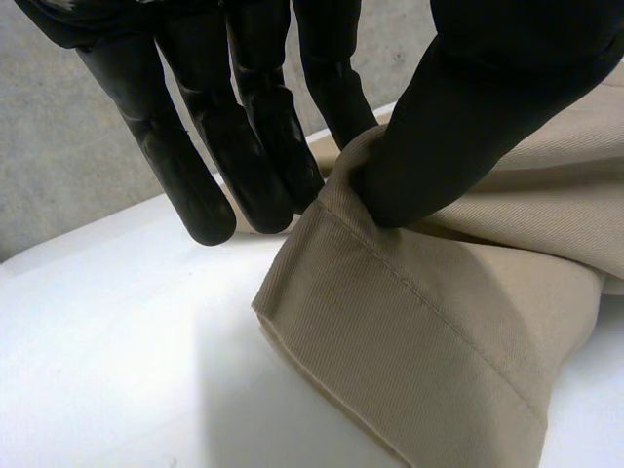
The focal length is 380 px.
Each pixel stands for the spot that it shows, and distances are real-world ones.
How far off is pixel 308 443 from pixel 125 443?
0.097m

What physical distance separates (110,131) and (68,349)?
44.5 centimetres

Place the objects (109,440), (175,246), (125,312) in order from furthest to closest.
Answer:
(175,246)
(125,312)
(109,440)

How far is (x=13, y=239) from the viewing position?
0.628 m

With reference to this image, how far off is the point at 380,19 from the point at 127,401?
713mm

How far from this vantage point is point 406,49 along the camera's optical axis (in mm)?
718

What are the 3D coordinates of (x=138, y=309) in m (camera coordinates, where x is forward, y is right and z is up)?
(0.307, -0.140, -0.058)

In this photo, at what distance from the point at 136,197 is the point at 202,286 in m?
0.427

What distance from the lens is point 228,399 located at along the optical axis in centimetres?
19.3

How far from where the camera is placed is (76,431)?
20.5 centimetres

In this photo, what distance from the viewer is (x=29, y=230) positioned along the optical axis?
24.87 inches

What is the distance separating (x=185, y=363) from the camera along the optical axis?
9.00 inches

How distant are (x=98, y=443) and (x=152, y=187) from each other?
0.538 meters

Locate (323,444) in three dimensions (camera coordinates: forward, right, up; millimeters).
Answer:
(157, 4, -85)

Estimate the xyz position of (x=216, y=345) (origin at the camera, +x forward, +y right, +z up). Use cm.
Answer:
(23.5, -5.9, -6.7)

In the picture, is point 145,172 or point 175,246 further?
point 145,172

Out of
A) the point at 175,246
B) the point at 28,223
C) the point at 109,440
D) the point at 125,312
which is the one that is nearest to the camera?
the point at 109,440

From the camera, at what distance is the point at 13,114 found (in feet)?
1.873

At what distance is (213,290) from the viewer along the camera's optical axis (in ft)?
0.983

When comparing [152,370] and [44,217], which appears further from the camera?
[44,217]

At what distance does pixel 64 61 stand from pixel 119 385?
0.551 m

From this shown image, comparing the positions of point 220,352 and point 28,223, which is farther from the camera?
point 28,223

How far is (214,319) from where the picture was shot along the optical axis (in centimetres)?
26.1
